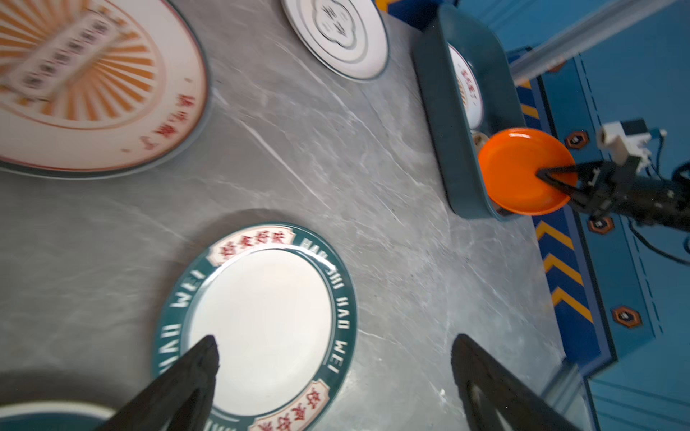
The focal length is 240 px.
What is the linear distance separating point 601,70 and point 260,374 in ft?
2.87

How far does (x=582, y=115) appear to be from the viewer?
0.58 m

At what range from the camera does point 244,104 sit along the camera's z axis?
0.26 metres

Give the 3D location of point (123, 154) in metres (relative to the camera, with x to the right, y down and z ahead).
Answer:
(-0.165, -0.041, 0.186)

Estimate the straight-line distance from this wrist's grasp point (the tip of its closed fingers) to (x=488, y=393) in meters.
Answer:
0.05

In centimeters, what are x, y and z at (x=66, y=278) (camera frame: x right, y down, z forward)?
(-18.5, 4.3, 16.5)

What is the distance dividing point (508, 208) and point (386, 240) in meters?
0.25

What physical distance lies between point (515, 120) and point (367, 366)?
21.25 inches

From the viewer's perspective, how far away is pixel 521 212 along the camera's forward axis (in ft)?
1.34

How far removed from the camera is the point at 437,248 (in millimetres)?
389

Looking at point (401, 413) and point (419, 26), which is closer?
point (401, 413)

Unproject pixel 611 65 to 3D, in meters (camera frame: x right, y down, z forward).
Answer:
(0.615, -0.308, 0.541)

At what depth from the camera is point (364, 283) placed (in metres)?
0.30

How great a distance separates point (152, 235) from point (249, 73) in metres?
0.18

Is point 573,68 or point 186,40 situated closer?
point 186,40

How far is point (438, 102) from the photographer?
401 mm

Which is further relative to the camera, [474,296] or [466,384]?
[474,296]

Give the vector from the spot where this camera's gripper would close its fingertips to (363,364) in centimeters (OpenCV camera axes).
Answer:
(3.0, 11.5, 18.4)

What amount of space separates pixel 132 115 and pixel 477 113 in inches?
22.02

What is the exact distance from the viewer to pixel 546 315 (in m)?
0.56

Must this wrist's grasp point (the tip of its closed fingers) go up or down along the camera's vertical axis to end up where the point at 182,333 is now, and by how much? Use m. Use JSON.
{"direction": "down", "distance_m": 0.037}

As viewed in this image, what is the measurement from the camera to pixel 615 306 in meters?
0.55

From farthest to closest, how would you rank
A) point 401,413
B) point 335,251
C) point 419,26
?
point 419,26
point 401,413
point 335,251

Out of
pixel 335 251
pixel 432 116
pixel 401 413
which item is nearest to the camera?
pixel 335 251

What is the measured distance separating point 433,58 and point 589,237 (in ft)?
1.88

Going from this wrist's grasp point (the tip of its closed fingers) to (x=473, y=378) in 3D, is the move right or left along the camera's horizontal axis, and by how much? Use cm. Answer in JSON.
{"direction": "right", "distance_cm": 4.8}

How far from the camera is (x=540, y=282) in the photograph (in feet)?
1.89
